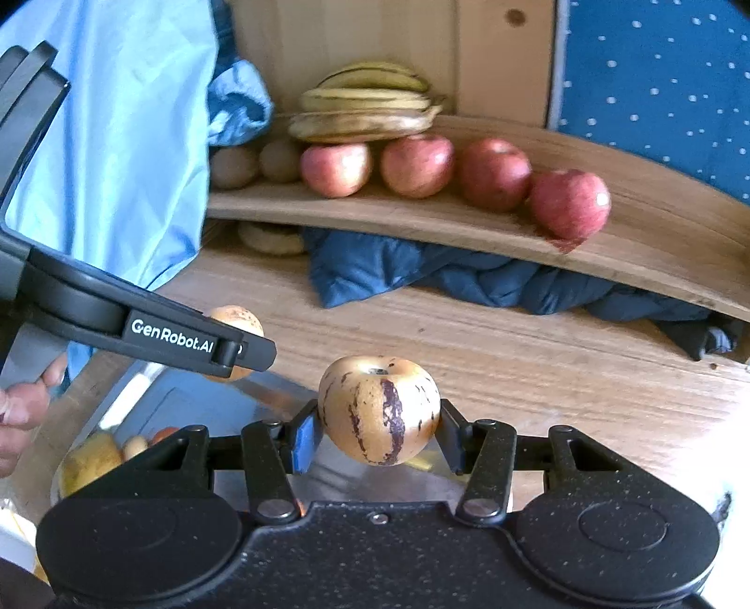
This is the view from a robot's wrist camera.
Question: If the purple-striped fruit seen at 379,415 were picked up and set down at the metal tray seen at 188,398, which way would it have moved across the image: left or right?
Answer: left

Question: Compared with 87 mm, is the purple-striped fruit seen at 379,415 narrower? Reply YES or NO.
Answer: YES.

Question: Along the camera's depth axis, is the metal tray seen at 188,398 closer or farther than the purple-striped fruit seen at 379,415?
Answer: farther

